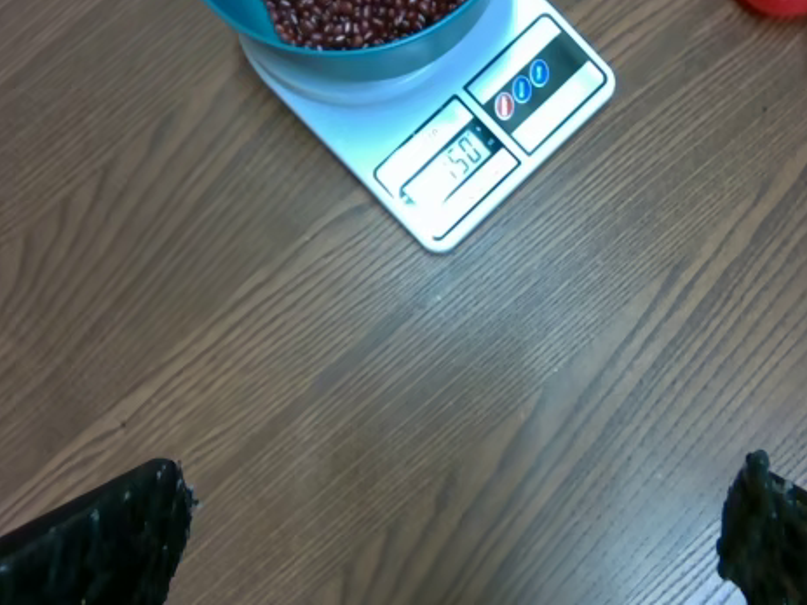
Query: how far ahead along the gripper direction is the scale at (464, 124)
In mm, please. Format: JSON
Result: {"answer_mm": 267}
